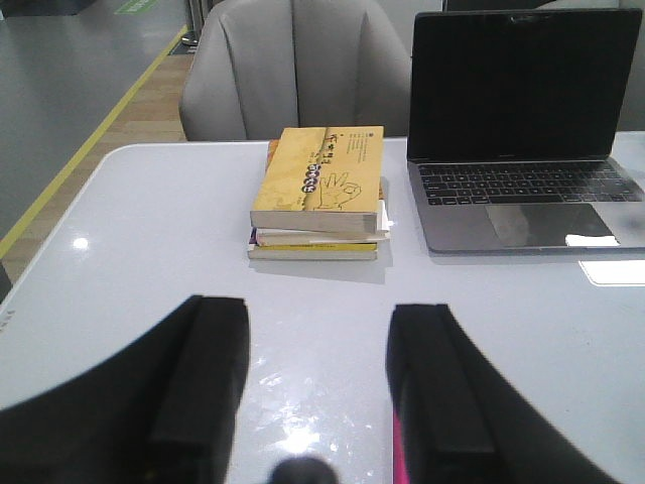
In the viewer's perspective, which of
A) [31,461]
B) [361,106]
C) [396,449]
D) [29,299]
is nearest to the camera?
[31,461]

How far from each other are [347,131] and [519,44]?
0.840 feet

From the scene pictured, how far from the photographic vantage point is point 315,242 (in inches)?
22.60

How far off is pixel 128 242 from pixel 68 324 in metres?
0.134

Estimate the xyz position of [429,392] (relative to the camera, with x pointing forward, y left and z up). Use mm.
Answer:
(82, -18, -29)

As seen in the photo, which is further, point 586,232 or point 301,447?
point 586,232

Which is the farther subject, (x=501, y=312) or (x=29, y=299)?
(x=29, y=299)

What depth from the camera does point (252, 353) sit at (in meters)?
0.478

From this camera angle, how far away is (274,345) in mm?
485

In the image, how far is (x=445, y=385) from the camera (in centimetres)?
8.4

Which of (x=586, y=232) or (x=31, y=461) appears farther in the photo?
(x=586, y=232)

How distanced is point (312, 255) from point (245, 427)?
0.216m

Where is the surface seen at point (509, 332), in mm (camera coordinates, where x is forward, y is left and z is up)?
(490, -183, -111)

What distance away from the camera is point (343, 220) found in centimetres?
55.2

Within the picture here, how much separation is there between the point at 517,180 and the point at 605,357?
0.953 ft

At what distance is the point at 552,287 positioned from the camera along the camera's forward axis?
536 mm

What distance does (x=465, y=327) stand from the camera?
0.497 metres

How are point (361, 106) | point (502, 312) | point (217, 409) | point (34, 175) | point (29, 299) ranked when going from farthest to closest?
point (34, 175), point (361, 106), point (29, 299), point (502, 312), point (217, 409)

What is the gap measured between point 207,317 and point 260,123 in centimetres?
98.9

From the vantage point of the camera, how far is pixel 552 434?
71 millimetres

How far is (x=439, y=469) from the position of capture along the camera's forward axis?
71 mm

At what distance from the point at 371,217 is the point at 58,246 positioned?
389mm

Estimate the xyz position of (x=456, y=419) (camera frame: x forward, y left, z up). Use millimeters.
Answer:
(76, -20, -31)
